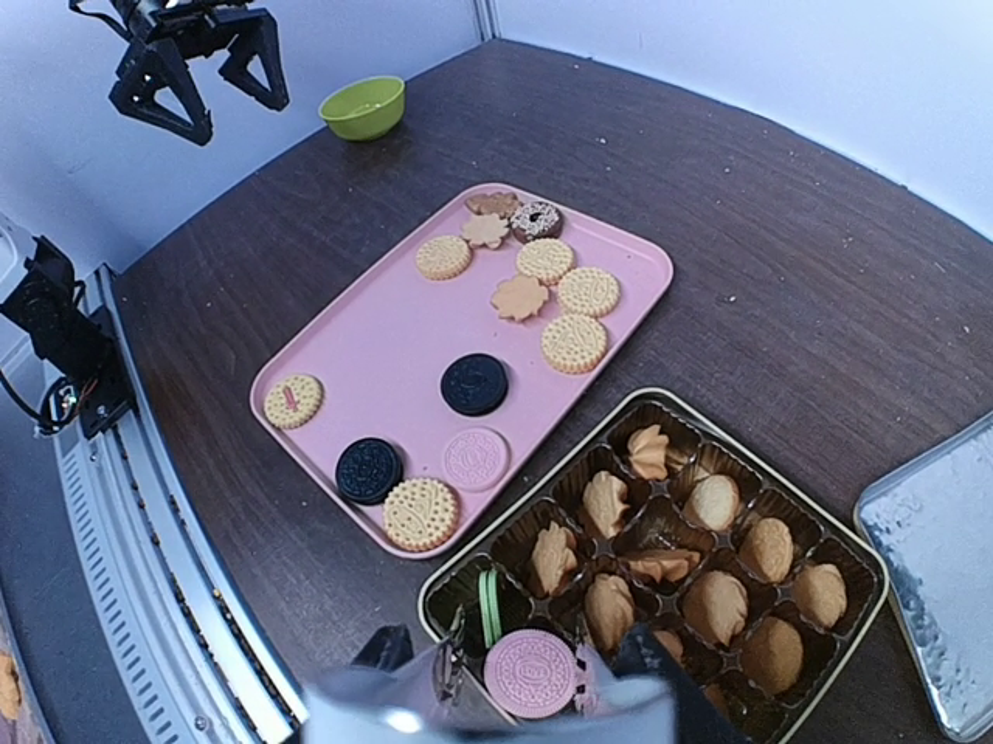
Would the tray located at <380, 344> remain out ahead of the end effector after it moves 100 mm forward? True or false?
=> True.
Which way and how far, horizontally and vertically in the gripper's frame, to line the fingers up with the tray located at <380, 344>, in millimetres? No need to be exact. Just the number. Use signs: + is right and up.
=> -100, -59
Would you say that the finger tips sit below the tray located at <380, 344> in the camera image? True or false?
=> True.
